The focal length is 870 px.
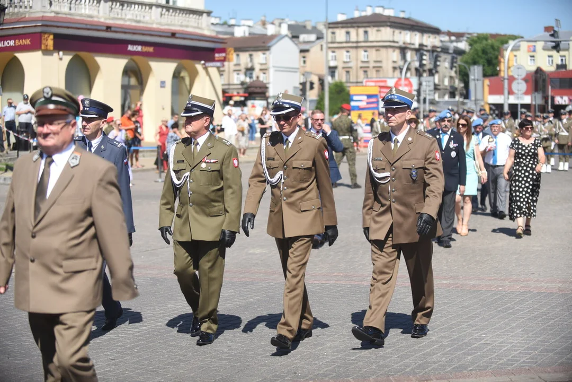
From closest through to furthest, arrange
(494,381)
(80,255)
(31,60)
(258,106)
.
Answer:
(80,255) → (494,381) → (31,60) → (258,106)

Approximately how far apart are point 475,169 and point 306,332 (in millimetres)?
7250

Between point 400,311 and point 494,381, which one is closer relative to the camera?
point 494,381

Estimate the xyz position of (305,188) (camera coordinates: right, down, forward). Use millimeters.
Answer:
(158, -19, 6895)

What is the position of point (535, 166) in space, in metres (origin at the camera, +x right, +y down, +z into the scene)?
(3.80, -0.37, 13.22)

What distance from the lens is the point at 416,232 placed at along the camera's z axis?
6809 millimetres

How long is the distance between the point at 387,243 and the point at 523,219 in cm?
696

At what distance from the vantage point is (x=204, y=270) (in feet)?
22.7

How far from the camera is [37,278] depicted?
14.6 feet

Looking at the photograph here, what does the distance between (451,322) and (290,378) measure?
212 cm

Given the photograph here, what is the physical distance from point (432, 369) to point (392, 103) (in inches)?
82.7

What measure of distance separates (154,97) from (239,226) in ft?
102

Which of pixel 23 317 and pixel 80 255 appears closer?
pixel 80 255

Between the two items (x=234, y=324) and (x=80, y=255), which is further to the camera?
(x=234, y=324)

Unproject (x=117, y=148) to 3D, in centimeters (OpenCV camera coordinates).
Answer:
(-144, -36, 743)

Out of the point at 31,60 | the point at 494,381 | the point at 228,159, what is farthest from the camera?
the point at 31,60

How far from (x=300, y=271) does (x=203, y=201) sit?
0.97 meters

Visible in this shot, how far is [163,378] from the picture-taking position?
589 cm

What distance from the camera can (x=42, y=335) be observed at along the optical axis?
4578 mm

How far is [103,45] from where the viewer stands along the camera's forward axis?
34.6m

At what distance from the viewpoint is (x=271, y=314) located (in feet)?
25.9

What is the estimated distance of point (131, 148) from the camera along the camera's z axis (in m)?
25.6

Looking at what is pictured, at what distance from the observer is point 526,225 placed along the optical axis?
13477 millimetres
